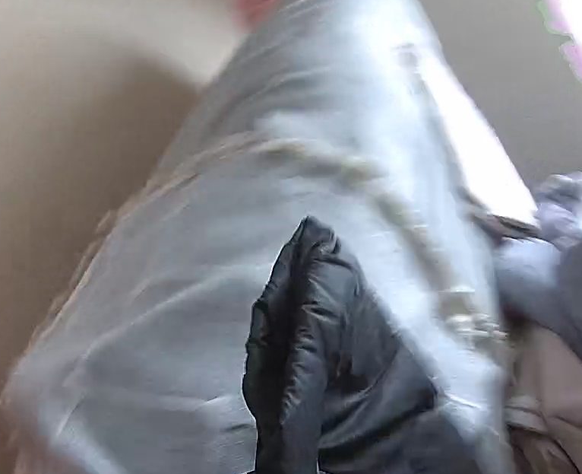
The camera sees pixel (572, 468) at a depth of 34 cm.
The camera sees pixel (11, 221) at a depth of 58 cm.
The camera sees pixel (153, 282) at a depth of 23 cm.
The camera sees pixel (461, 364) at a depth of 33 cm.
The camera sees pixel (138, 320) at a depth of 20 cm.
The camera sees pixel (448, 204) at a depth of 45 cm.
